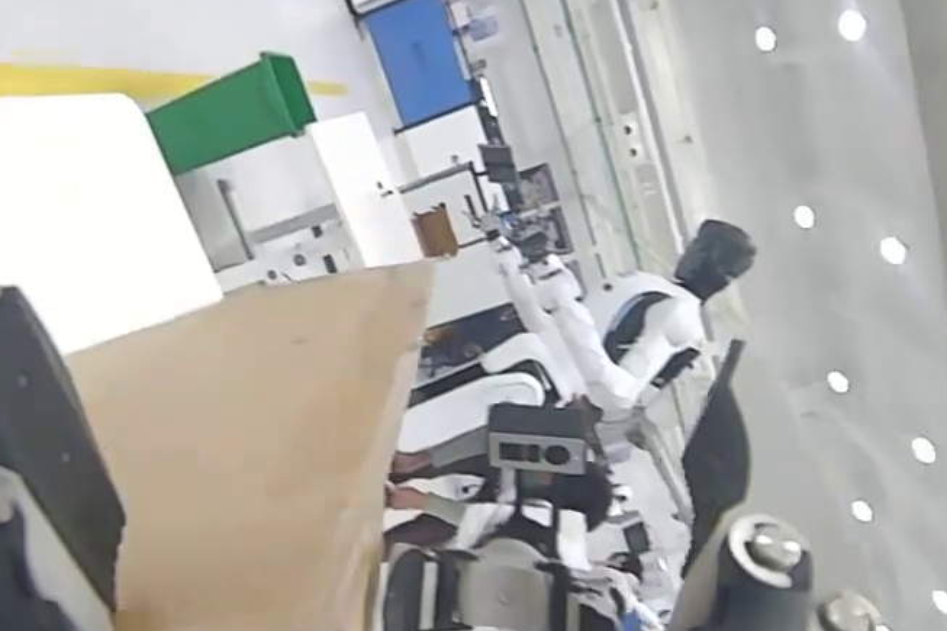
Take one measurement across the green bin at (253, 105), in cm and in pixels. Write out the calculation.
Actual span ≈ 22.1 cm
Edge pixels: (216, 78), (246, 149)
Span in pixels = √((246 - 216)² + (149 - 78)²) = 77 px
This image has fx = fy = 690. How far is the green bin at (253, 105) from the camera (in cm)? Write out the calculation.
Depth = focal length × actual span / span in pixels = 690 × 22.1 / 77 = 198.0 cm
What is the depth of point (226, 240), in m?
2.448
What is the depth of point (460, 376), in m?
2.230
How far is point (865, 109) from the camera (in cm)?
529.9
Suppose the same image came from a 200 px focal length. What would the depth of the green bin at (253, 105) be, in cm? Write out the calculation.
Depth = focal length × actual span / span in pixels = 200 × 22.1 / 77 = 57.4 cm
